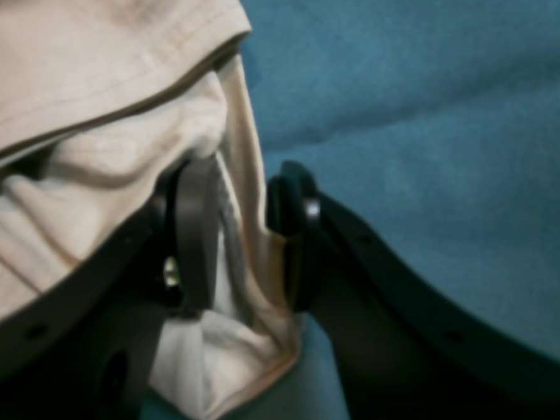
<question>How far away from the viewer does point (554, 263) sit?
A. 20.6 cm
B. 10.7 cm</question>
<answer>B.</answer>
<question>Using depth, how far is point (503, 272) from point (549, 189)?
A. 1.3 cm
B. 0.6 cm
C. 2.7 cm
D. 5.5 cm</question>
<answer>C.</answer>
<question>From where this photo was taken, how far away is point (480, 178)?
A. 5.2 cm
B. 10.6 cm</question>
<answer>B.</answer>
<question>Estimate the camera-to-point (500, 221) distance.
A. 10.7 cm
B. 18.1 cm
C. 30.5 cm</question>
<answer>A.</answer>
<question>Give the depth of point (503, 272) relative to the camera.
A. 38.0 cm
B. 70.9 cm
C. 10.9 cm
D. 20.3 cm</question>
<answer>C.</answer>
